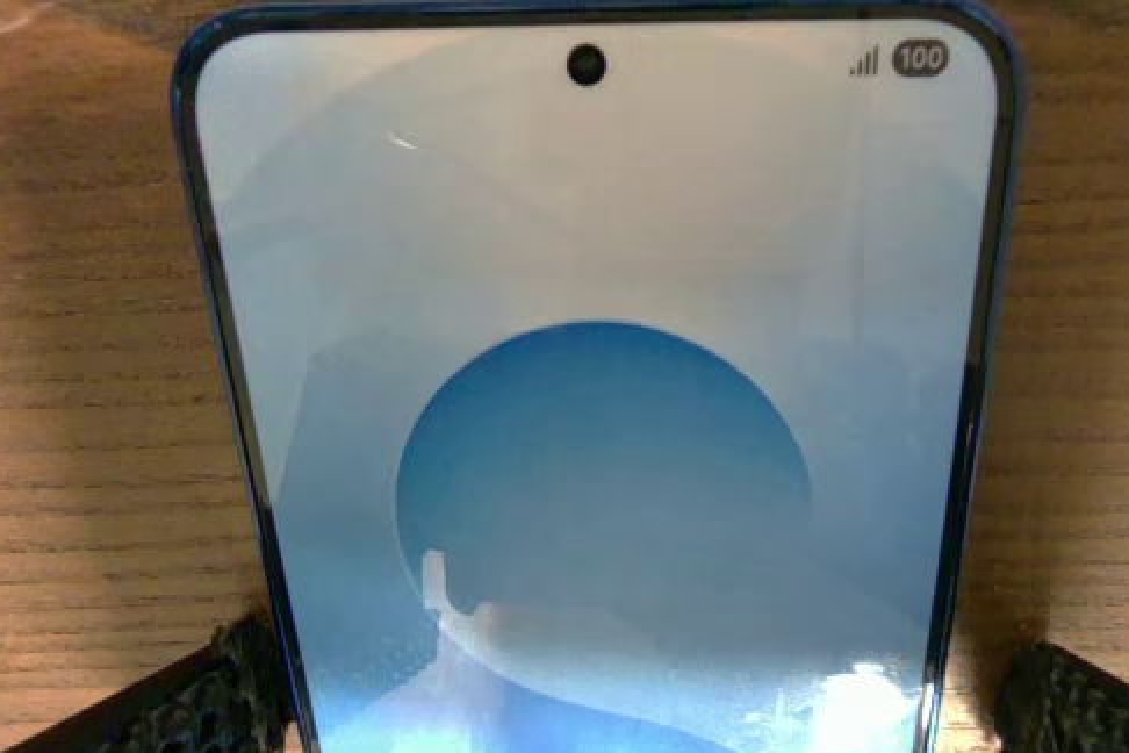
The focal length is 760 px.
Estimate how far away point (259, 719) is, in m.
0.094
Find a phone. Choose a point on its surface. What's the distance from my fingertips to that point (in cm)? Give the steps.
Where the fingertips would meet: pixel (639, 685), depth ≈ 9.5 cm
Phone: pixel (602, 233), depth ≈ 7.5 cm
Ahead = object depth − fingertip depth = 7.5 − 9.5 = -2.0 cm
Right of the fingertips ≈ -0.3 cm
Down from the fingertips ≈ -5.2 cm
Total distance = √(ahead² + right² + down²) = √((-2.0)² + (-0.3)² + (-5.2)²) = 5.6 cm
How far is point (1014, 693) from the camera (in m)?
0.096
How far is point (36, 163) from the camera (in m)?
0.077
